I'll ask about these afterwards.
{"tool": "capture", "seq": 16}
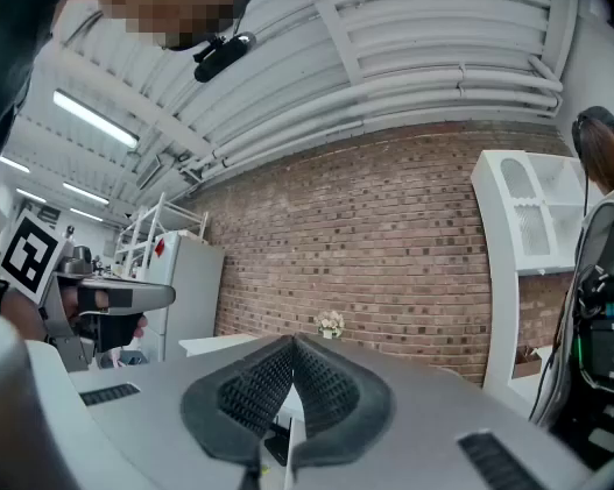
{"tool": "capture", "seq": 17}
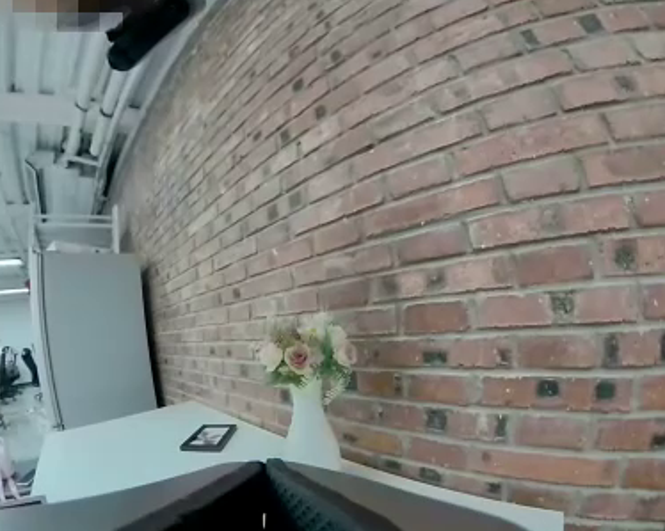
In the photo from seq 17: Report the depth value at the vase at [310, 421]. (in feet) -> Approximately 1.3 feet
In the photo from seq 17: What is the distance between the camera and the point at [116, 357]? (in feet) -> Approximately 3.3 feet
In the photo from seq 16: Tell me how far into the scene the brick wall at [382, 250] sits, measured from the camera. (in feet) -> Approximately 3.9 feet
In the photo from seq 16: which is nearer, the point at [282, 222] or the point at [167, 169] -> The point at [282, 222]
